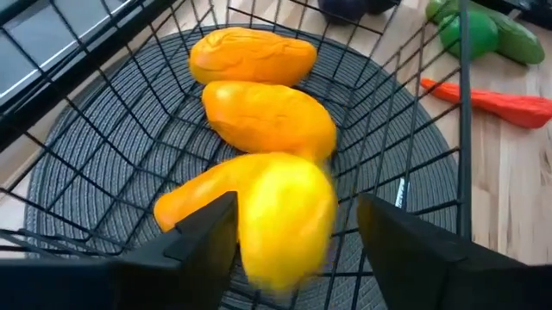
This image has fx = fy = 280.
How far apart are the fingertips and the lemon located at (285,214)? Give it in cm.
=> 2.2 cm.
